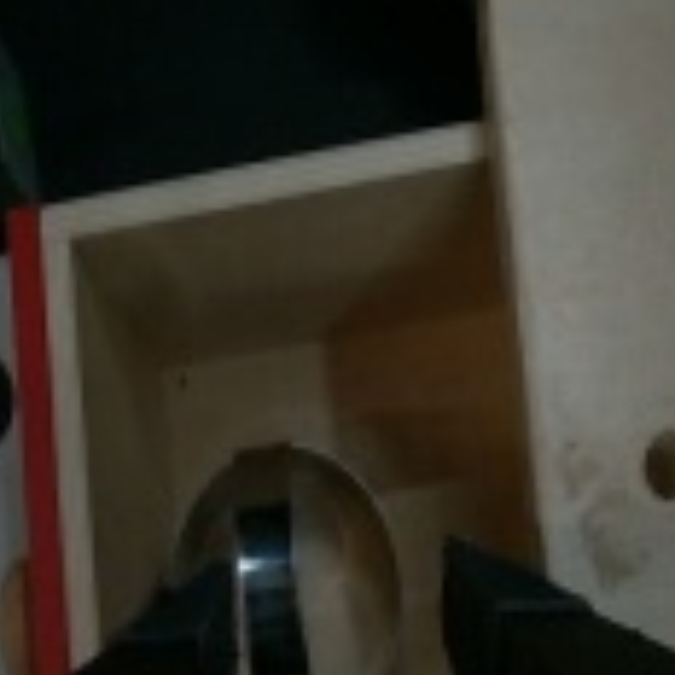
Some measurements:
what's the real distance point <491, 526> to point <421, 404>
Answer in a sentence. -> A string stretched from point <491, 526> to point <421, 404> would measure 33 mm.
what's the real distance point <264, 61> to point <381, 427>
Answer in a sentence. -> A string stretched from point <264, 61> to point <381, 427> would measure 99 mm.
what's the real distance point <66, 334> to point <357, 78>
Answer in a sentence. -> A string stretched from point <66, 334> to point <357, 78> would measure 142 mm.
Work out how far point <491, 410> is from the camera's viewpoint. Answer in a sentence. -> The depth of point <491, 410> is 262 mm.
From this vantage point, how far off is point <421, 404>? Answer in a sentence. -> From the lens, point <421, 404> is about 263 mm away.
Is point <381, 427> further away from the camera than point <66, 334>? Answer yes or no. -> yes
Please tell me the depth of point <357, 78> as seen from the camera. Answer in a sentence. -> Along the camera's viewing axis, point <357, 78> is 297 mm out.
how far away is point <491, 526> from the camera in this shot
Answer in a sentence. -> The camera is separated from point <491, 526> by 256 mm.
